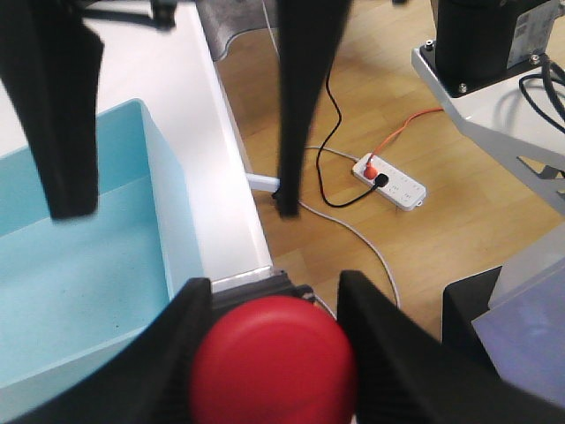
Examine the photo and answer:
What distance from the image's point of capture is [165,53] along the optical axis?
0.63 m

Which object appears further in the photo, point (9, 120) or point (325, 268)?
point (325, 268)

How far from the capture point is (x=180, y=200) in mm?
427

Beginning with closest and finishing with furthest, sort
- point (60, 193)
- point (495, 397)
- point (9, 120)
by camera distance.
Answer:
point (495, 397) → point (60, 193) → point (9, 120)

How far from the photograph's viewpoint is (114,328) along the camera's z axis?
414 millimetres

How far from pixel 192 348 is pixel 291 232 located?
3.966 feet

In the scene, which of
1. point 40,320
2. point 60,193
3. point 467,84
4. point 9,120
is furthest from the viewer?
point 9,120

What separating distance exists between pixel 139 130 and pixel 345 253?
0.86 m

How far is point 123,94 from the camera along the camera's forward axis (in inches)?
23.63

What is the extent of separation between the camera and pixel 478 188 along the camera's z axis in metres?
1.19

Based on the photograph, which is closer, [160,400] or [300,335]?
[160,400]

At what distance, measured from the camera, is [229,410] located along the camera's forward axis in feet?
0.29

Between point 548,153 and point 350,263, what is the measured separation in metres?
0.86

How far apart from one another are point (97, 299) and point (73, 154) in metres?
0.34

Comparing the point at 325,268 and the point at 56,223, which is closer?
the point at 56,223

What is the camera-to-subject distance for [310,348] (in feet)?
0.30

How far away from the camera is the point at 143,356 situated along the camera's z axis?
0.255 feet

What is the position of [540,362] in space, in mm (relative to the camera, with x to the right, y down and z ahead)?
(414, 273, 700)

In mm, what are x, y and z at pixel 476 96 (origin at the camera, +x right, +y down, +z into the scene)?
(179, -89, 405)

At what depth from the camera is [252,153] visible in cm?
146.8

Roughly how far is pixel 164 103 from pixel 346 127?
0.91 m

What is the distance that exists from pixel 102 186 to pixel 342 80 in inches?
45.73

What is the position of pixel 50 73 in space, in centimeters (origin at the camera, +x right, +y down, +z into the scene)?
(-6.6, -3.4, 12.5)
